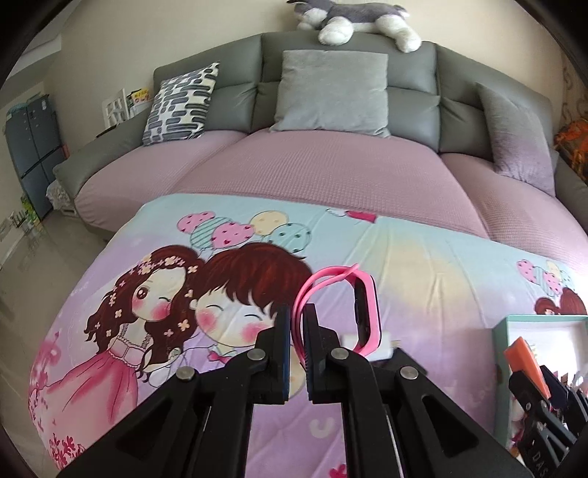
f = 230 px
spatial distance pixel (457, 227) to pixel (458, 169) (mm): 406
spatial distance pixel (447, 235) to pixel (412, 256) (mm): 99
spatial distance pixel (328, 381) to pixel (359, 94) (mm): 789
pixel (328, 381) observed depth (mm): 66
pixel (457, 227) camera distance (mm): 340
more distant of pixel (359, 94) / pixel (412, 256): pixel (359, 94)
